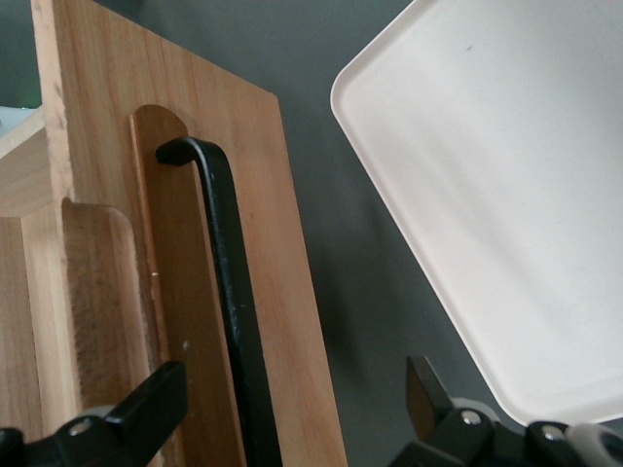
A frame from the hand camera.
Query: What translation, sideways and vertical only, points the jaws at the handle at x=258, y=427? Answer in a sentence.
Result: The horizontal and vertical correction to target the handle at x=258, y=427 is 1.0 centimeters left and 1.1 centimeters down.
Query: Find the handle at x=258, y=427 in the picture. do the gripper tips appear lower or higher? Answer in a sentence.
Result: The gripper tips are higher in the picture.
